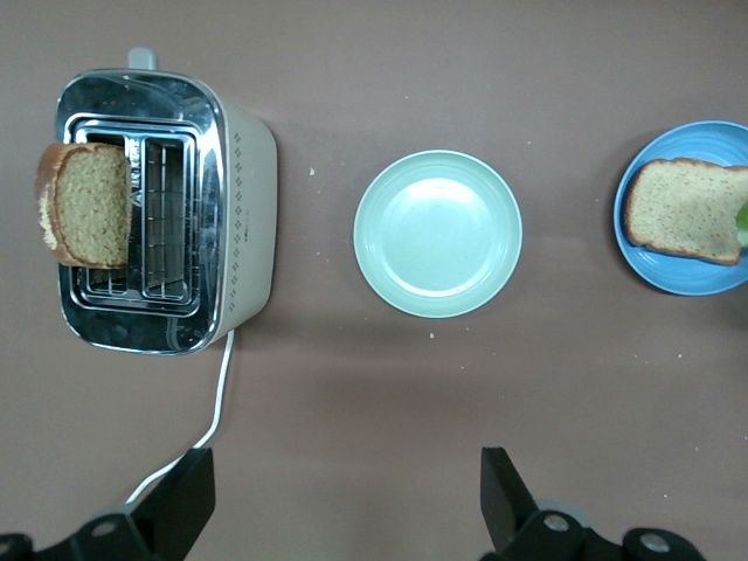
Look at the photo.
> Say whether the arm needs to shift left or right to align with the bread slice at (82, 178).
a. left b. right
a
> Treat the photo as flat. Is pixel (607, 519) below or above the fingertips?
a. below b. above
a
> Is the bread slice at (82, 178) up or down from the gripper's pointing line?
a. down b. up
b
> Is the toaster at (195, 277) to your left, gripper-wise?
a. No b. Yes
b
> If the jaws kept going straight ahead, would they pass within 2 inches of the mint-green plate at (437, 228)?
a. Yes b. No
b
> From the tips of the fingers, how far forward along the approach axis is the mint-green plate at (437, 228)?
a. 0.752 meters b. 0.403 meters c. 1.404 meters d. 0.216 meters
b
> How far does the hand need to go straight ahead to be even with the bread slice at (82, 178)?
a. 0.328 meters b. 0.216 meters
b
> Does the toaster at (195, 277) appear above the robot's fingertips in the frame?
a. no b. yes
b
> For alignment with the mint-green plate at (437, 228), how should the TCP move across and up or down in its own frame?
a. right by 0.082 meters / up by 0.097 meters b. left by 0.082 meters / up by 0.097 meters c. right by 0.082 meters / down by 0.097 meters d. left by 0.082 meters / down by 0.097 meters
a
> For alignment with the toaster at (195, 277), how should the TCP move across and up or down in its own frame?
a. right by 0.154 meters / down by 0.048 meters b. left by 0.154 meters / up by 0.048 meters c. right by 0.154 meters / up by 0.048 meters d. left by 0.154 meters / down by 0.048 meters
b
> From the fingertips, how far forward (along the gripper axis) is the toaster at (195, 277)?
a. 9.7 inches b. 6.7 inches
a
